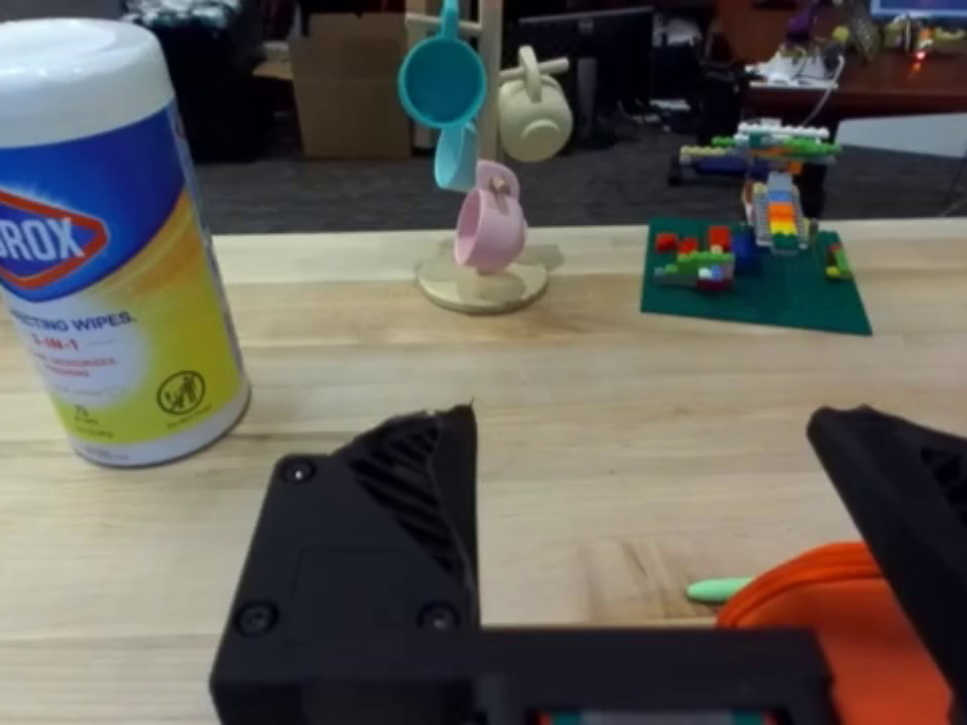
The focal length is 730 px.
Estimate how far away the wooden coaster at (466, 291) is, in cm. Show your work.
True span ≈ 10.1 cm
Edge pixels: (415, 275), (540, 294)
Span in the image = sqrt((540 - 415)^2 + (294 - 275)^2) = 126 px
Distance = focal length * true span / span in the image = 730 * 10.1 / 126 = 58.5 cm
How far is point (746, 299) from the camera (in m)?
0.550
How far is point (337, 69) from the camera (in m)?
2.937
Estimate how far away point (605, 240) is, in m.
0.636
